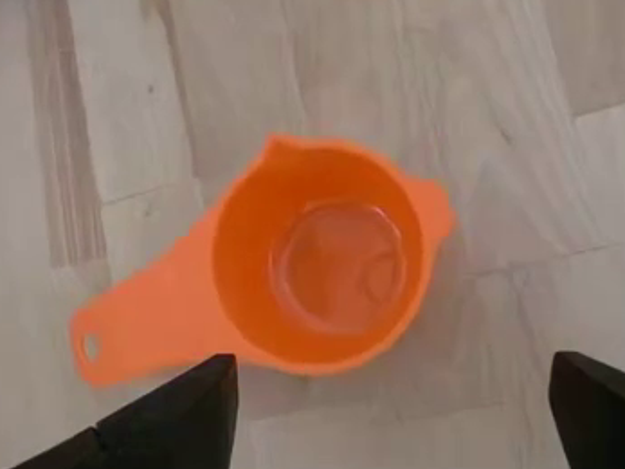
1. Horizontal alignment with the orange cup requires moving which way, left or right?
Left
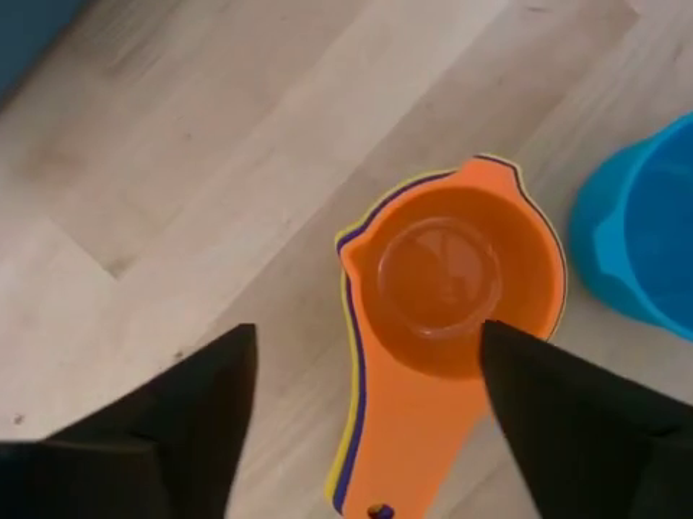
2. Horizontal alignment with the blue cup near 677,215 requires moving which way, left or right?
Right
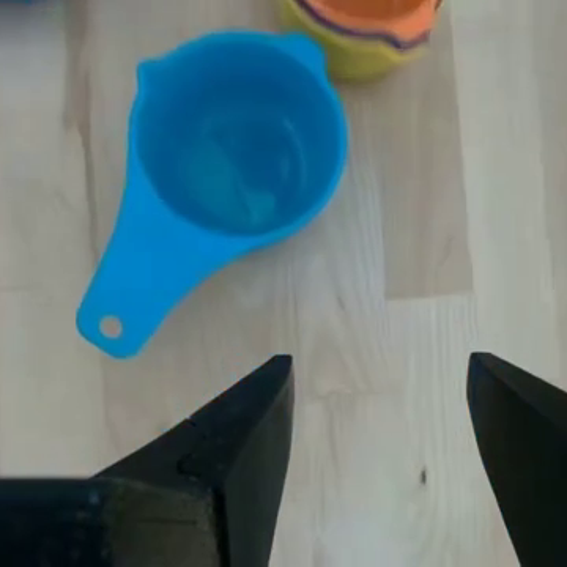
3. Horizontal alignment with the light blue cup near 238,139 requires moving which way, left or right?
Left
